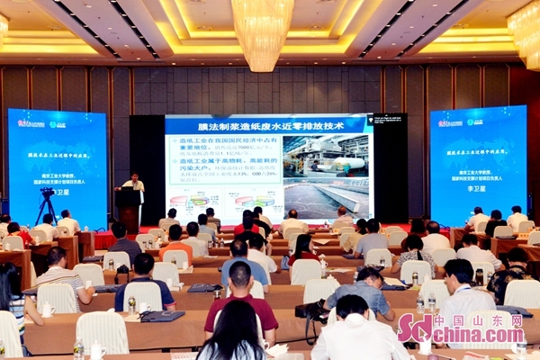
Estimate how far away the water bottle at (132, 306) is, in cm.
706.0
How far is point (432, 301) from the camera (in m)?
6.57
